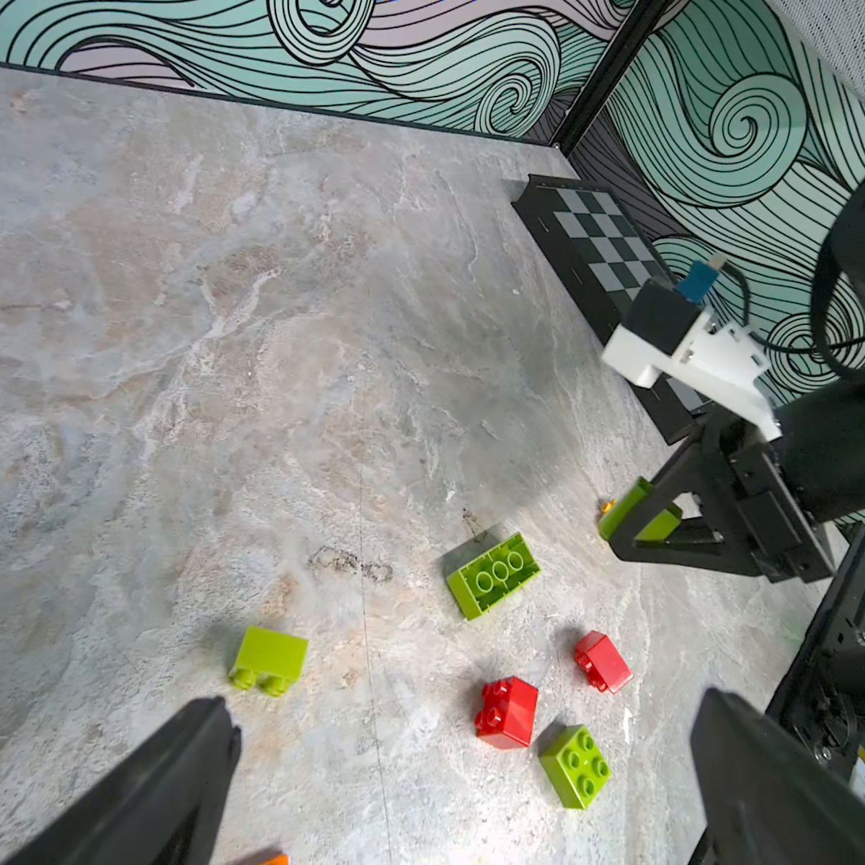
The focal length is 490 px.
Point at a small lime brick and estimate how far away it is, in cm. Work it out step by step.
Location: (573, 761)
Endpoints: (551, 782), (601, 755)
Span in pixels = √((601 - 551)² + (782 - 755)²) = 57 px
Real span ≈ 3.6 cm
Distance from the camera = focal length × real span / span in pixels = 490 × 3.6 / 57 = 30.9 cm
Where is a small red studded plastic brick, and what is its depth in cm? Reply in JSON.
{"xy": [505, 719], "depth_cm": 28.6}
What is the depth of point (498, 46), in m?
0.641
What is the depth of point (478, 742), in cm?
30.3
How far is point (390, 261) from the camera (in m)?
0.471
